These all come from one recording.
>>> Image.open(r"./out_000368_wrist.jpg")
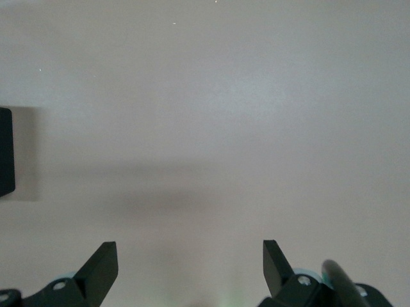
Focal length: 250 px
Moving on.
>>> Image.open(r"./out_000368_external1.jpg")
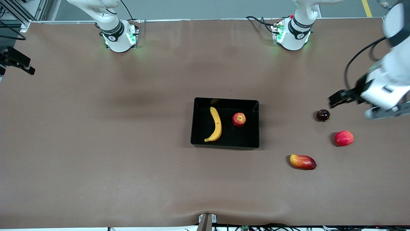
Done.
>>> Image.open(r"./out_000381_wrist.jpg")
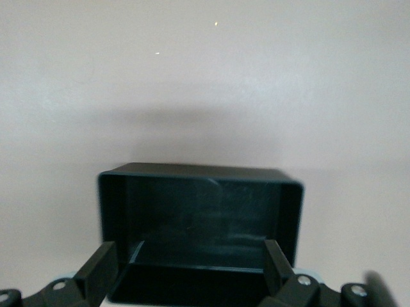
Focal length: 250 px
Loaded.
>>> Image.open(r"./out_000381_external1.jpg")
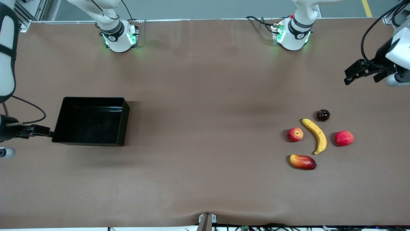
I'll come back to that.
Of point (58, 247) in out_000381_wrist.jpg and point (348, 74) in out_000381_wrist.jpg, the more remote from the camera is point (58, 247) in out_000381_wrist.jpg.
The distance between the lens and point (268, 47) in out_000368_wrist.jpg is 61.1 centimetres.
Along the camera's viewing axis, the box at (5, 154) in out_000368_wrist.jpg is 62.8 centimetres out.
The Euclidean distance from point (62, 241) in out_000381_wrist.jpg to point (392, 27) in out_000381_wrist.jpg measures 75.9 centimetres.
